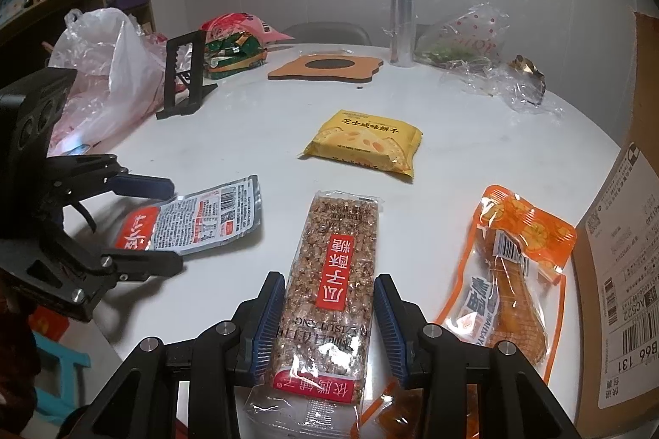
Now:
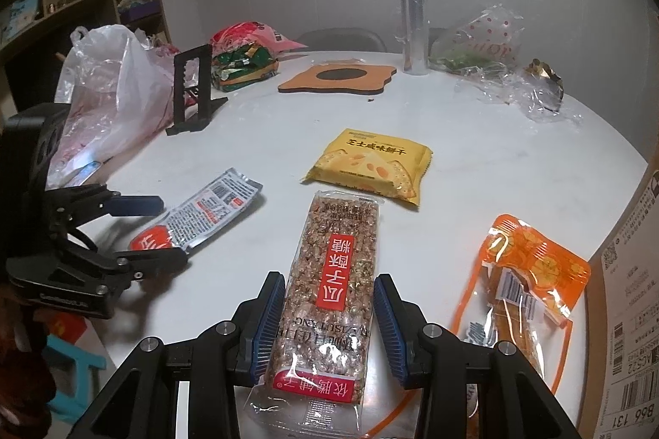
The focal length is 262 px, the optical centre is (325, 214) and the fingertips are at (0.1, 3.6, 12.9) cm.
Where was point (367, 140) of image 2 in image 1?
[361, 119]
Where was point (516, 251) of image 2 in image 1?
[506, 218]
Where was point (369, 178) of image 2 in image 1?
[365, 152]
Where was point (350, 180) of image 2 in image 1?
[347, 154]
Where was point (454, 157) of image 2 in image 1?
[443, 140]
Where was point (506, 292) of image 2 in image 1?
[501, 249]
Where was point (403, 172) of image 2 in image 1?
[397, 147]
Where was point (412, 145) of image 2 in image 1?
[403, 125]
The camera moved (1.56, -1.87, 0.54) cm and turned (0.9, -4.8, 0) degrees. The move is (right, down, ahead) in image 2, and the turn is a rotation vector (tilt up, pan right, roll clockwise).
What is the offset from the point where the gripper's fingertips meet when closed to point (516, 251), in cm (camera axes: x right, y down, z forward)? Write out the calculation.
In image 1: (506, 218)
Lens distortion: too large to triangulate
Depth ≈ 12.8 cm
Right of the camera ≈ 11.6 cm
Down from the camera ≈ 2.3 cm
From the fingertips = (right, down, depth) - fingertips = (11.6, 2.3, 12.8) - (0.1, 3.6, 12.9) = (11.5, -1.3, -0.1) cm
Between the fingers? no
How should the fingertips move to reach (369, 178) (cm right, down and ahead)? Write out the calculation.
In image 1: (365, 152)
Lens distortion: small
Without the rotation = (365, 152) rotated by (-0.9, 4.8, 0) degrees = (388, 155)
Disparity in y = 155 - 178 = -23 px
Pixels from centre = 155 - 214 = -59 px
Depth = (focal length × move down - pixels from centre × move ahead) / disparity = (262 × (-1.87) - (-59) × 0.54) / (-23) = (-489.94 - (-31.86)) / (-23) = -458.08 / (-23) = 19.9 cm
Right of the camera = (x - centre x) × depth / focal length = (369 - 325) × 19.9 / 262 = 3.3 cm
Down from the camera = (y - centre y) × depth / focal length = (178 - 214) × 19.9 / 262 = -2.7 cm
From the fingertips = (right, down, depth) - fingertips = (3.3, -2.7, 19.9) - (0.1, 3.6, 12.9) = (3.2, -6.3, 7.0) cm
Between the fingers? no
